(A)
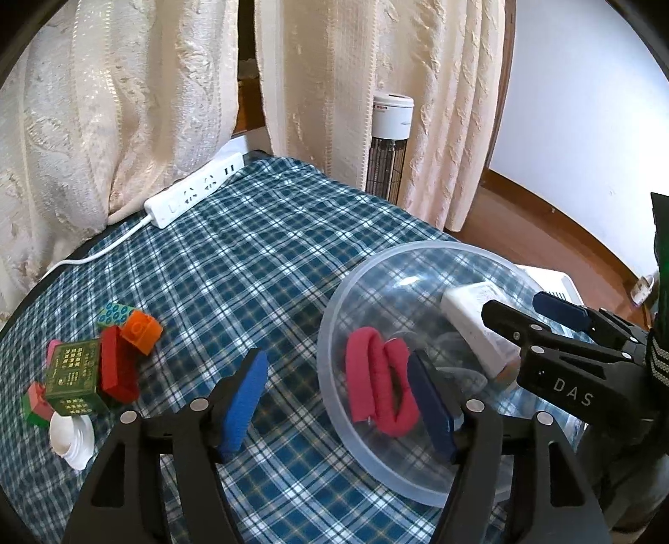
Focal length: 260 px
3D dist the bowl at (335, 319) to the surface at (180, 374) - 137 mm
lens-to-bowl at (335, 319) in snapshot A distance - 181 mm
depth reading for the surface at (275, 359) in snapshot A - 191 mm
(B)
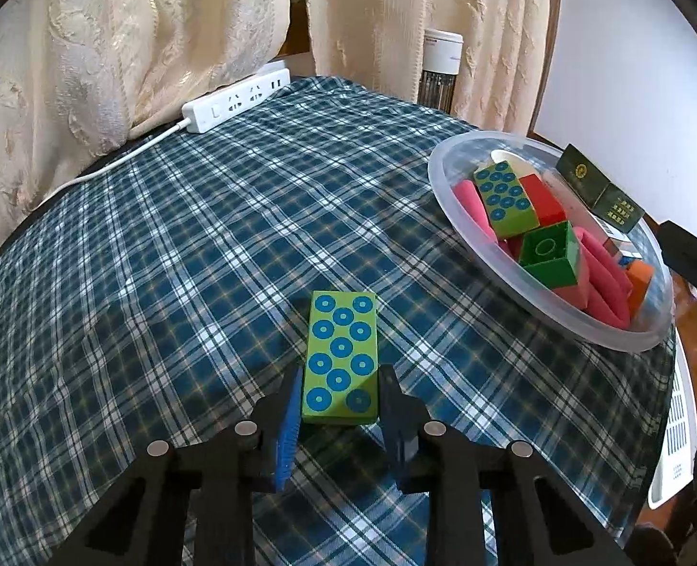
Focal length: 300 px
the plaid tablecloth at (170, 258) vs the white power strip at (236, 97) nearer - The plaid tablecloth
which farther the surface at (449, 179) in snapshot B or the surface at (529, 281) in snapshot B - The surface at (449, 179) in snapshot B
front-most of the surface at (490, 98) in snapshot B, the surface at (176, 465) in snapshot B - The surface at (176, 465) in snapshot B
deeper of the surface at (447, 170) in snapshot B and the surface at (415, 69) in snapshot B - The surface at (415, 69) in snapshot B
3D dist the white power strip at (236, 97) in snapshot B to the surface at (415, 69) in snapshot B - 337 mm
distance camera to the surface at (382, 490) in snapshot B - 98 mm
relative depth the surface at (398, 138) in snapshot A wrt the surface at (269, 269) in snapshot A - 269 mm
